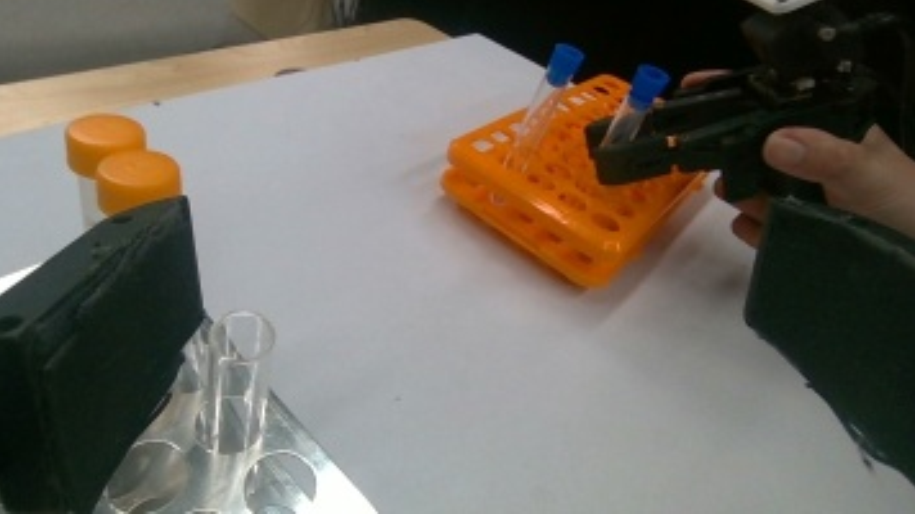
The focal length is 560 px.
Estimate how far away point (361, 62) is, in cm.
53.8
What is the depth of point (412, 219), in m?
0.362
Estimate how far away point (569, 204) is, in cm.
33.5
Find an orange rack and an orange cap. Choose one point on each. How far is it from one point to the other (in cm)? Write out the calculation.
Orange rack: pixel (584, 224), depth ≈ 31.3 cm
Orange cap: pixel (101, 134), depth ≈ 15.7 cm
Offset in the image plane ≈ 18.7 cm
Depth offset = 31.3 − 15.7 = 15.6 cm
Distance = √(offset in the image plane² + depth offset²) = √(18.7² + 15.6²) = 24.4 cm
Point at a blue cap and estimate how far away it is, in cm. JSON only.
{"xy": [566, 57], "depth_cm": 30.1}
